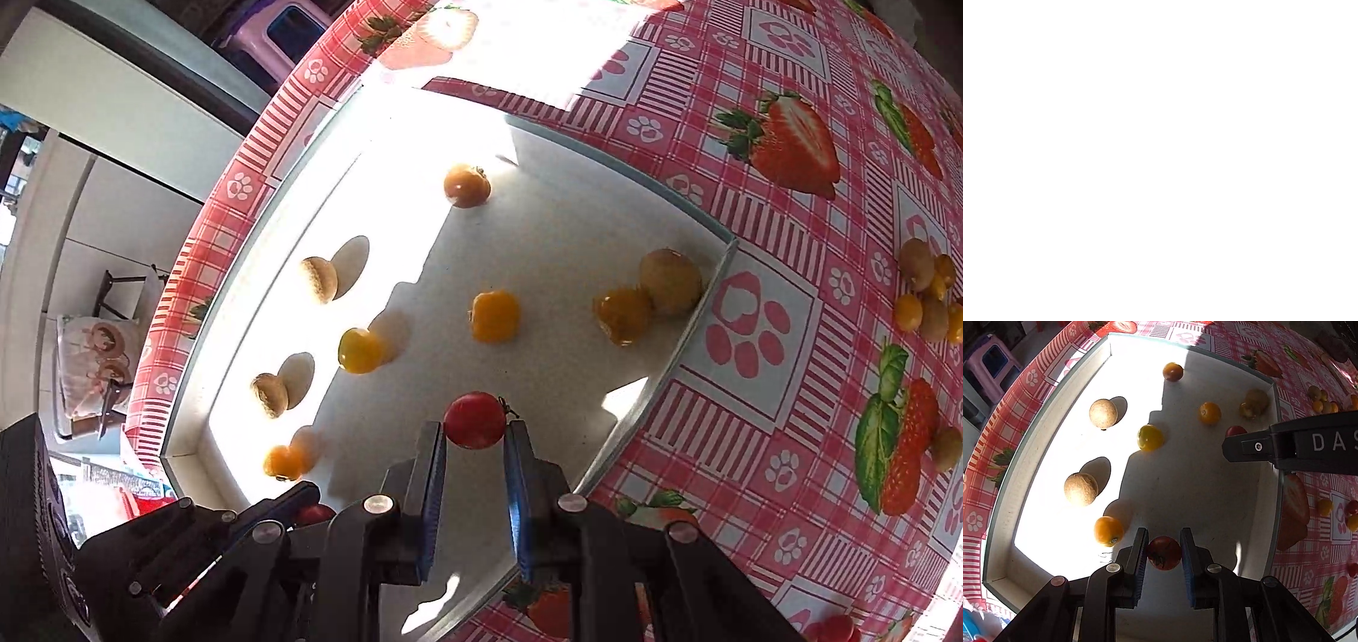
### How far away from the viewer does the white shallow tray at (1270, 491) sit? In m, please.
0.136 m.

### Need depth of the spot at (1209, 524) from the camera. In m, please.
0.141 m.

### Tell me how far into the scene the dark red tomato at (1164, 553) sits, measured from the camera. In m, please.
0.107 m.

### How far does the camera sit from the spot at (1140, 433)? In m, please.
0.140 m.

